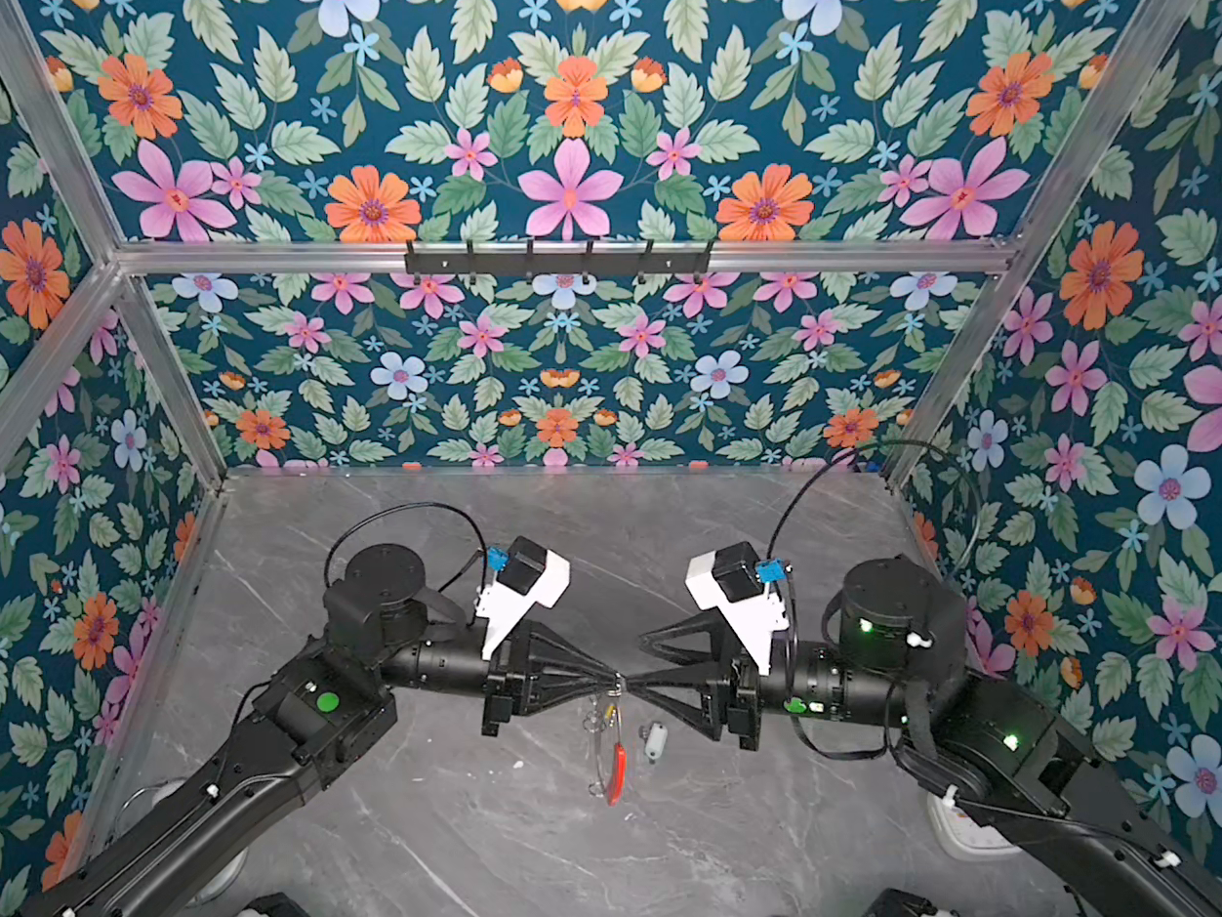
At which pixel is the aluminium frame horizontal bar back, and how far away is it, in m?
(981, 259), 0.953 m
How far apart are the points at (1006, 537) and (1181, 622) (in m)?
0.278
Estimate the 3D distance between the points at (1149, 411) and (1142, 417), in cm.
1.0
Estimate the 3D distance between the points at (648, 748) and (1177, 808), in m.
0.553
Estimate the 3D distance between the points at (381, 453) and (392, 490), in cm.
7.5
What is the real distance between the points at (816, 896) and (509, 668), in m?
0.551
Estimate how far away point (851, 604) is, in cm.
46.0
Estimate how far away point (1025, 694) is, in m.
0.457
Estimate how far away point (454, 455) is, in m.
1.247
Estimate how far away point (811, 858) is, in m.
0.839
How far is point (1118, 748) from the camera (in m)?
0.827
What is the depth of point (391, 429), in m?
1.202
